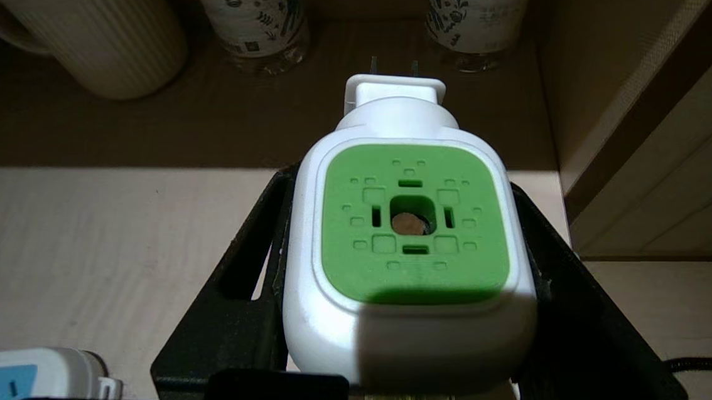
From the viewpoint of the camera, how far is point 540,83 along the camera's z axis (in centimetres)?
28.3

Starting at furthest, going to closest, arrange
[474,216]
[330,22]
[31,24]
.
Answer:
[330,22] > [31,24] > [474,216]

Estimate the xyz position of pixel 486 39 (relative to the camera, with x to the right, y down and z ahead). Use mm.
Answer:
(86, -106, 266)

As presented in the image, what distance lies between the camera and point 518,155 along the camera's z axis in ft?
0.856

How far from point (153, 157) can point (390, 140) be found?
0.249m

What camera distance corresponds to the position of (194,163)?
28.4 centimetres

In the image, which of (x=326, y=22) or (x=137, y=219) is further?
(x=326, y=22)

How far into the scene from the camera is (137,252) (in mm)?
258

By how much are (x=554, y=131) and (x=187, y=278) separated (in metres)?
0.250

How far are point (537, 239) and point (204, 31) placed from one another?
34.2 centimetres

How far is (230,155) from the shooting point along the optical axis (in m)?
0.283

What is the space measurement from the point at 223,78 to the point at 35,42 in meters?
0.127

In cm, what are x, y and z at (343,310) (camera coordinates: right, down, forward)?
(-0.2, 2.0, 7.5)

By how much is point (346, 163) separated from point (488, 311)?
4.2 cm

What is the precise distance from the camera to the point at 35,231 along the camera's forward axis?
0.887 feet

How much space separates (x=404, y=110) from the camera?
0.351 ft

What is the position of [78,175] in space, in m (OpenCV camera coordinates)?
(-0.196, -0.018, 0.288)

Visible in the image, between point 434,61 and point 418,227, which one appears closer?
point 418,227

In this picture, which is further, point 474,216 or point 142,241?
point 142,241

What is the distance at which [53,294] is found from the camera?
251mm

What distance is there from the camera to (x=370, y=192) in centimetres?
8.7

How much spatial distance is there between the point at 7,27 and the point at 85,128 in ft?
0.253

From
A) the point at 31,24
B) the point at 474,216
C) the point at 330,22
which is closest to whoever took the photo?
the point at 474,216
